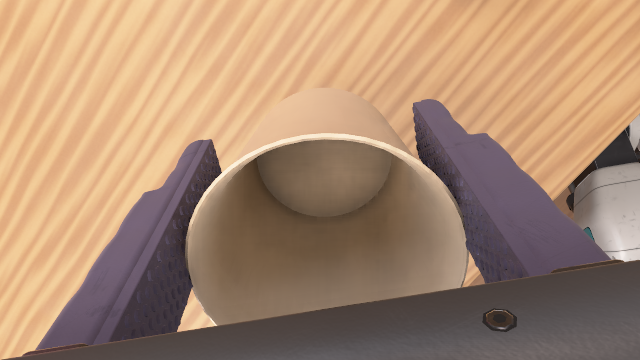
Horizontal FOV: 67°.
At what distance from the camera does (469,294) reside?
0.076m

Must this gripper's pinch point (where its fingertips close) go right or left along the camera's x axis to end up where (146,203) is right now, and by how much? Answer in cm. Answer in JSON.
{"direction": "left", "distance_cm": 5.4}

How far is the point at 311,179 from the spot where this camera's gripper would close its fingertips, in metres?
0.026

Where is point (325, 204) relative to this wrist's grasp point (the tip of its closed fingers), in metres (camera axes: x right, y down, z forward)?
(0.004, 0.026, 0.028)

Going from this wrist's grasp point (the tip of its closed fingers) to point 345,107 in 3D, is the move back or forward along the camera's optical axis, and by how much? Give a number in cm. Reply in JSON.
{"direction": "back", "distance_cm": 3.3}

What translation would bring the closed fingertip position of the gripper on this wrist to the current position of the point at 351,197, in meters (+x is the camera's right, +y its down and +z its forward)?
(0.017, 0.023, 0.026)

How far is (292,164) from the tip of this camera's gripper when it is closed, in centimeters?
2.3

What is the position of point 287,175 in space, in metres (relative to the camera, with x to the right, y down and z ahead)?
(-0.015, -0.002, 0.229)

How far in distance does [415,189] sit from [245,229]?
69mm

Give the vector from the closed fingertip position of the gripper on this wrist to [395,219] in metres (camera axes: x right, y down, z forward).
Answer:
(0.034, 0.031, -0.002)

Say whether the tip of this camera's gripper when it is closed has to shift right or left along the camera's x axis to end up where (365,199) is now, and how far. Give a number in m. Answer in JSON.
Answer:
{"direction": "right", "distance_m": 0.024}

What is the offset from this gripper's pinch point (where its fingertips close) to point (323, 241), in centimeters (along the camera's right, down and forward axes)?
(0.3, 4.2, 1.4)

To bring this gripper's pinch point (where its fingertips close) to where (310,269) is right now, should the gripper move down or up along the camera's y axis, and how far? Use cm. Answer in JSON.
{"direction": "down", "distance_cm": 5.2}

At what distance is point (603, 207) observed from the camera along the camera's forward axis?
68.1 centimetres

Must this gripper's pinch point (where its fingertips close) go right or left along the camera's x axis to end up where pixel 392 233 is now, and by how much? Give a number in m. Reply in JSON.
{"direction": "right", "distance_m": 0.032}

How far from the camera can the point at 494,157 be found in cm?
14.0

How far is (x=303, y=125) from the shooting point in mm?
149

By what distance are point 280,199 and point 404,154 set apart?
0.112 meters

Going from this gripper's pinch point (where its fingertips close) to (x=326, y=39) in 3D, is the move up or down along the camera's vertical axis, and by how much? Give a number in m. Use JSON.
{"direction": "up", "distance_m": 0.093}

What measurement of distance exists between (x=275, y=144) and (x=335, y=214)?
112 mm
